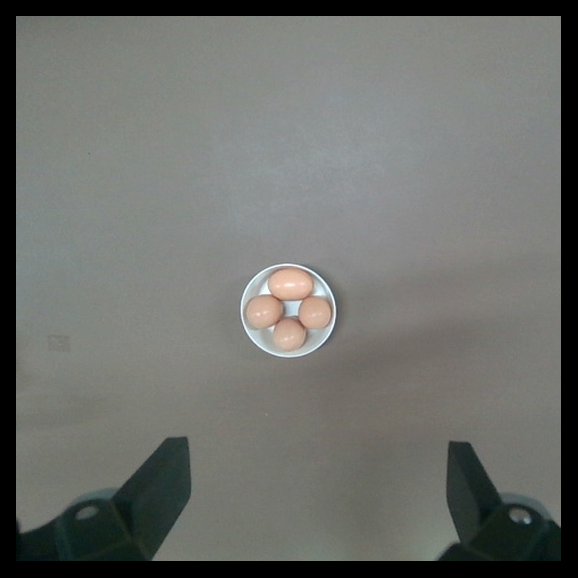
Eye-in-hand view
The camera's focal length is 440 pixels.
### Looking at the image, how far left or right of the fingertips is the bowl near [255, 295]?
I'd say 11.1 cm left.

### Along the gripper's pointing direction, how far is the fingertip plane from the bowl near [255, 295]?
Looks like 41.2 cm.

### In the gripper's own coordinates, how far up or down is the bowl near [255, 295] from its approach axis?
Move 0.5 cm up.

